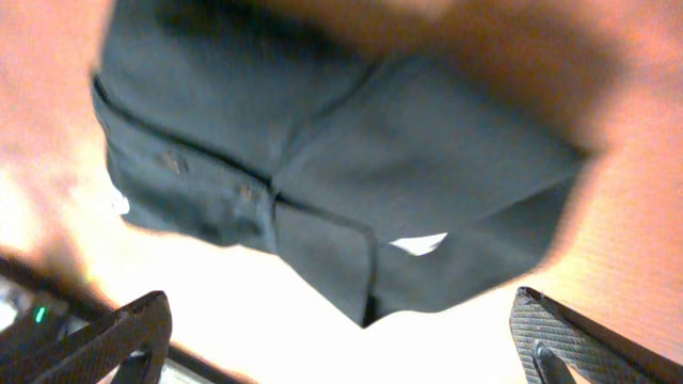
Tell me if the spot at (233, 299) is farther away than the spot at (80, 29). Write 1 for yes and 0 for no.
1
Answer this for the image: the spot at (624, 38) closer to the camera than the spot at (107, 256)? Write 1 for yes and 0 for no.
1
Along the viewing direction, how far away is the spot at (188, 24) in cm? No need to be exact. Leave out the unit.
17
